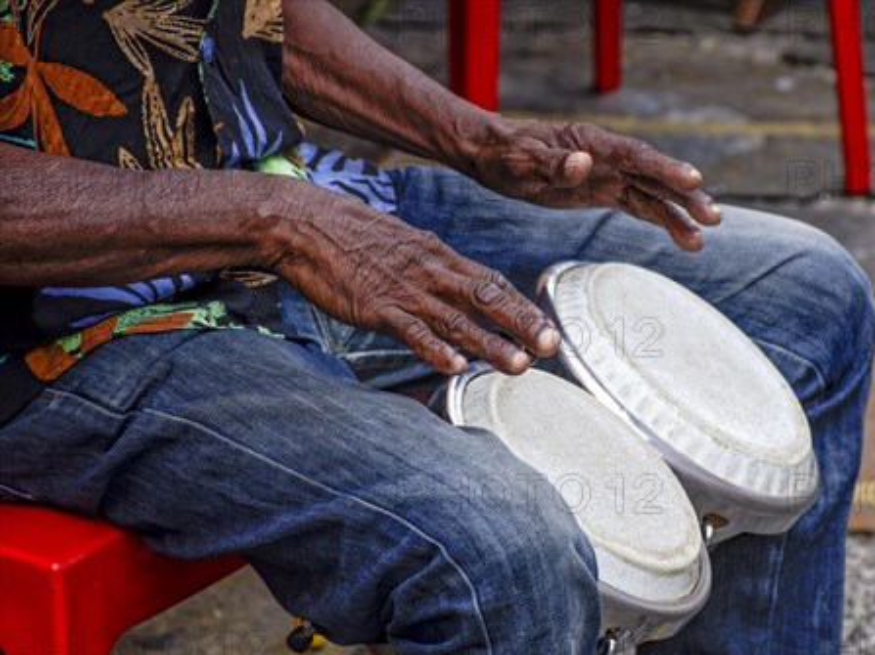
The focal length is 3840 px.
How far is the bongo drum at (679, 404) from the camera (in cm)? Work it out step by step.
Opposite edges: (557, 263), (782, 534)
Real span ~ 20.5 cm
Apparent span = sqrt((782 - 557)**2 + (534 - 263)**2) = 352 px
Distance = focal length * real span / apparent span = 3840 * 20.5 / 352 = 223.6 cm
